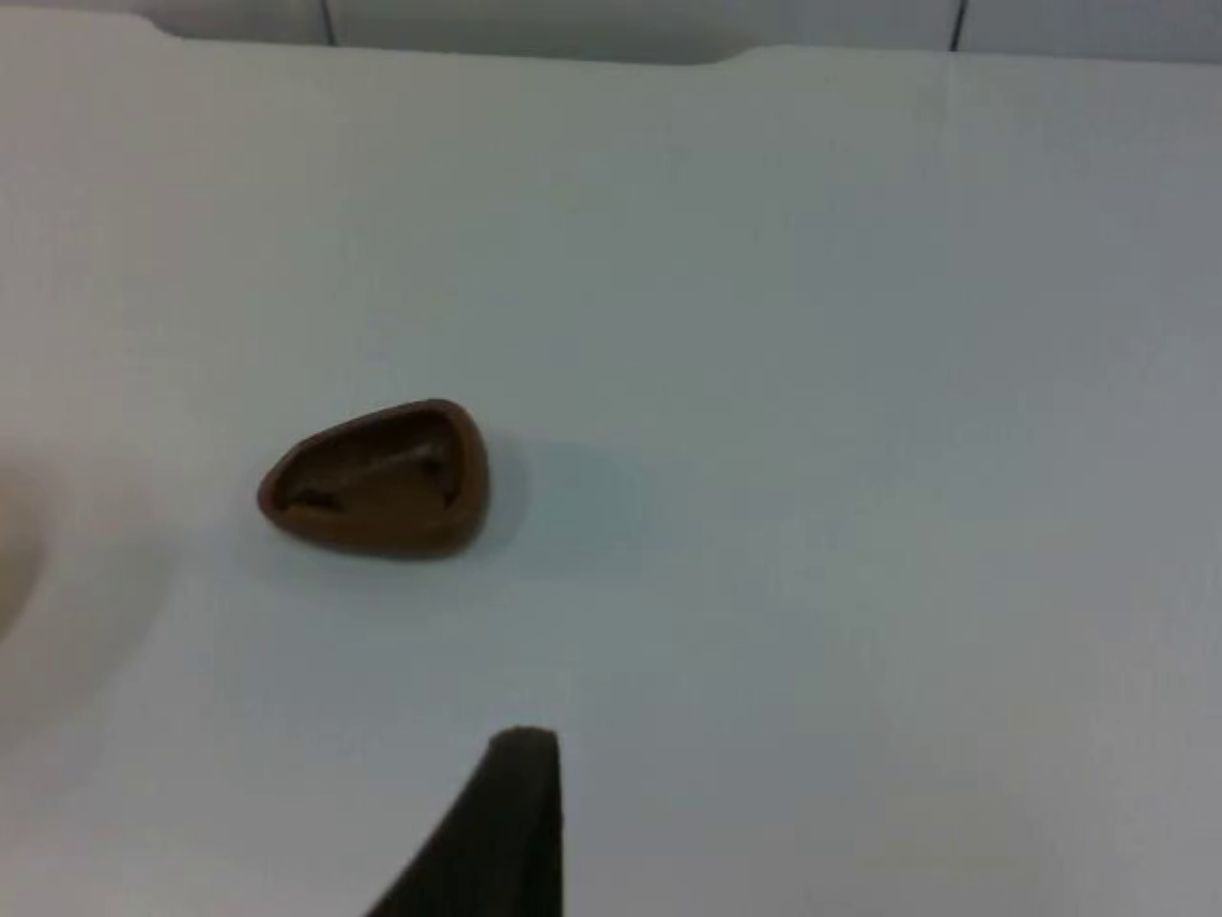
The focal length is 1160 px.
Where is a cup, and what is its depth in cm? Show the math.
Location: (377, 480)
Opposite edges: (264, 479), (489, 479)
Span in pixels = 489 − 264 = 225 px
Physical span ≈ 9.6 cm
Distance = focal length × physical span / span in pixels = 1160 × 9.6 / 225 = 49.5 cm
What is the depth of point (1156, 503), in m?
0.49
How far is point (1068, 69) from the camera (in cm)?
70.3
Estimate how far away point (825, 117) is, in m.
0.68
